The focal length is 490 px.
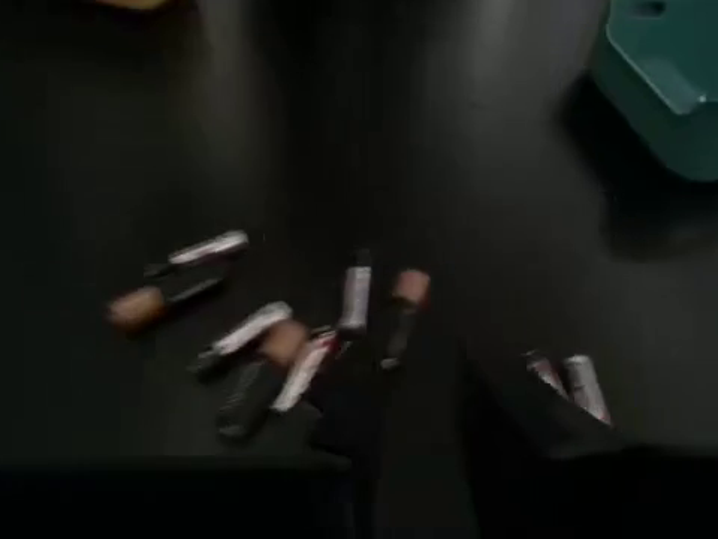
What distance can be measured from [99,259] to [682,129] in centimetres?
32.5

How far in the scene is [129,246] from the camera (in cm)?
23.0

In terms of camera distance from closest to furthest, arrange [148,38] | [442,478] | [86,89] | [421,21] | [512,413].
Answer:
[512,413] → [442,478] → [86,89] → [148,38] → [421,21]

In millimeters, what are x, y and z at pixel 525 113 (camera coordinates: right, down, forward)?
(115, -108, 337)

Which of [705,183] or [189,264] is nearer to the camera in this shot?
[189,264]

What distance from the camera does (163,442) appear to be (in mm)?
180

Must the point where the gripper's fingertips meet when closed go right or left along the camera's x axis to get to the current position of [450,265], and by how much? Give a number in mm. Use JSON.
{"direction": "right", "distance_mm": 35}

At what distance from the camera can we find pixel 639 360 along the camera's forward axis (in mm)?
229

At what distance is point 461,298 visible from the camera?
237mm

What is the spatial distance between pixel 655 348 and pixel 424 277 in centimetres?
11.8

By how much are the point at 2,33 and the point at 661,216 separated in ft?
1.405

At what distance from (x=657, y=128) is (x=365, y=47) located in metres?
0.204

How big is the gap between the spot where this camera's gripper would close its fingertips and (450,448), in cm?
10.1

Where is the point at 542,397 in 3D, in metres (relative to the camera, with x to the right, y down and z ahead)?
(0.028, 0.020, 0.075)

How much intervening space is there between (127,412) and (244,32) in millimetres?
277

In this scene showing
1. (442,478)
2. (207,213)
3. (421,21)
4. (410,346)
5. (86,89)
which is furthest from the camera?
(421,21)

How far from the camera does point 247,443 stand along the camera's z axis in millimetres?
181

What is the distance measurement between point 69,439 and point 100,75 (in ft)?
0.742

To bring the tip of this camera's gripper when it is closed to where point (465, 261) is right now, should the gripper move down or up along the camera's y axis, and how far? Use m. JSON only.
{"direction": "up", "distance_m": 0.023}

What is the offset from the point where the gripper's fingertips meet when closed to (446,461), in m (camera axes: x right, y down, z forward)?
(0.023, 0.056, 0.081)

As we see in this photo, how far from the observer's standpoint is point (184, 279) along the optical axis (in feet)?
0.701

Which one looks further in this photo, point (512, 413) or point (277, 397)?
point (277, 397)

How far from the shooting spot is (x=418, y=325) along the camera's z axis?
22.4 centimetres

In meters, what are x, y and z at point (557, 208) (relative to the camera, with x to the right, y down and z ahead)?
(0.116, -0.035, 0.284)

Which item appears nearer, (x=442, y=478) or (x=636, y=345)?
(x=442, y=478)

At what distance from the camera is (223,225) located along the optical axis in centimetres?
24.4

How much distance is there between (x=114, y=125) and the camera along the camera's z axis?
276 mm
